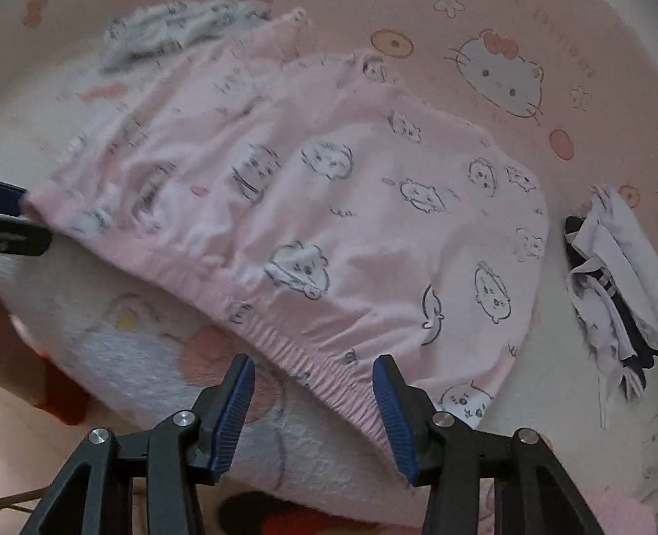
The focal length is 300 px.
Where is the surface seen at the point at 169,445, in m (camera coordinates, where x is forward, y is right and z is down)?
(0.057, -0.039, 0.043)

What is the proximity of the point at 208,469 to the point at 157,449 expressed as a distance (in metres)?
0.014

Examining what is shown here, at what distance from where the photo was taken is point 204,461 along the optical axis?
0.056 metres

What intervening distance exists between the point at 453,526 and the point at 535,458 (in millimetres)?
34

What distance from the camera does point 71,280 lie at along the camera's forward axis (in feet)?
0.419

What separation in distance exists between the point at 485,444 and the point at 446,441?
0.014m

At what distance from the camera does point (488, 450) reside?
0.202 ft

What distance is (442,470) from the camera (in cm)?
5.3

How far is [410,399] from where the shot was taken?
0.085 meters

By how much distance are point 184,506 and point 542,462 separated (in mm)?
86

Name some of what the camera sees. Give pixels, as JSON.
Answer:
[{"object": "pink trousers", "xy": [312, 187]}]

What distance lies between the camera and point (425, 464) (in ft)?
0.196

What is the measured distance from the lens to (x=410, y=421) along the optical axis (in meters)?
0.074

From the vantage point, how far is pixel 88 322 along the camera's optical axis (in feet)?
0.406

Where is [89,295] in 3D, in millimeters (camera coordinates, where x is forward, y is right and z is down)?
(130, -135, 13)
